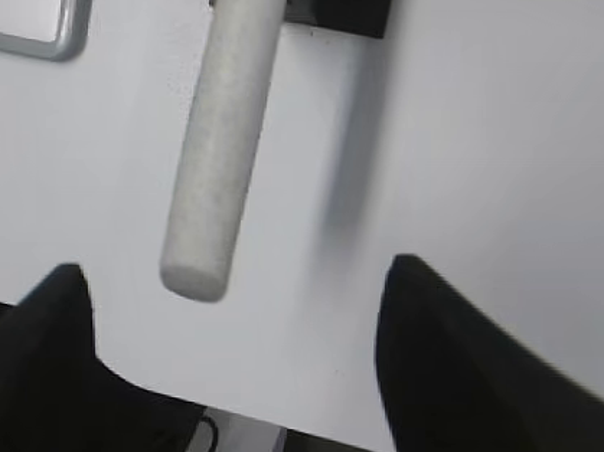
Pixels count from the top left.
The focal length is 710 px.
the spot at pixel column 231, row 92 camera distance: 0.17 meters.
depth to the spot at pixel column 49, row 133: 0.32 meters.
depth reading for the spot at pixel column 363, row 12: 0.30 meters.
